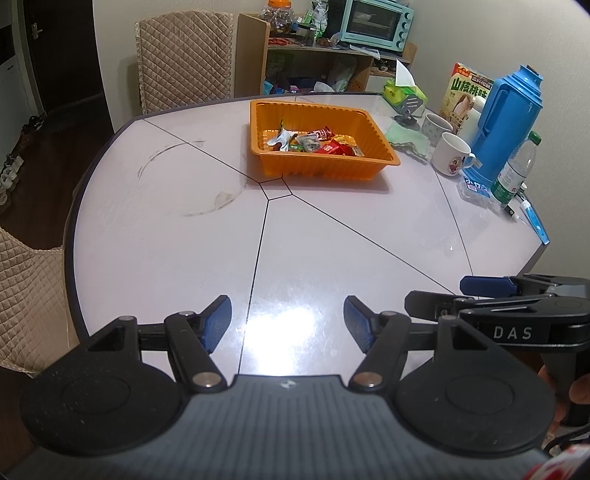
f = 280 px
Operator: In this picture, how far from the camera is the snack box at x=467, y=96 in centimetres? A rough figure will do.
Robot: 65
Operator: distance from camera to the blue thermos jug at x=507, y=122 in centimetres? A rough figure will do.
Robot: 47
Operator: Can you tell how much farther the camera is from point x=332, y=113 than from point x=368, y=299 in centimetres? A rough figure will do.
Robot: 22
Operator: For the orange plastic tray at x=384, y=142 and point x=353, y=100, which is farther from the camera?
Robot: point x=353, y=100
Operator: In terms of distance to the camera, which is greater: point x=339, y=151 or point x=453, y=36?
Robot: point x=453, y=36
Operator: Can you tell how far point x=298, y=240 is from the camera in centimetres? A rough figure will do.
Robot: 42
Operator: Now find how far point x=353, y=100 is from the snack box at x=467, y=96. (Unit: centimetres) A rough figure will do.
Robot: 38
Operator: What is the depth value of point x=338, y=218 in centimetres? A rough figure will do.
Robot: 46
